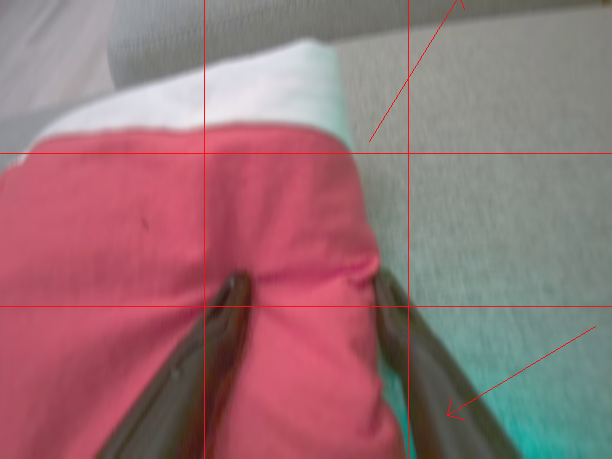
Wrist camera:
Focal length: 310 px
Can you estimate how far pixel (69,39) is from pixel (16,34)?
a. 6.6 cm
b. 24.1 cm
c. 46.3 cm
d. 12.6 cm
c.
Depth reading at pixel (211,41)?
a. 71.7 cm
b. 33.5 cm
b.
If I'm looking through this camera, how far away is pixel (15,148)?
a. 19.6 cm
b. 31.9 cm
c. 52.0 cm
a.
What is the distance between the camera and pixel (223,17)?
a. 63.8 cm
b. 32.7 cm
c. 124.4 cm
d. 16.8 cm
b.
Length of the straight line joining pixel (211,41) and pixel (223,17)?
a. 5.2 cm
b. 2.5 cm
b.
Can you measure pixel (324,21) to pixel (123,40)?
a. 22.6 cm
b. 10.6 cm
a.
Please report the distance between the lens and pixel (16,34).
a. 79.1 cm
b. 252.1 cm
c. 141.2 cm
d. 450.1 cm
c.
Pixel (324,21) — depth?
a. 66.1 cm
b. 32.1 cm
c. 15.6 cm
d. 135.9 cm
b.
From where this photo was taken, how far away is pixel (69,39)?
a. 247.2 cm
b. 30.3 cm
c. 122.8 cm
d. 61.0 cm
c.
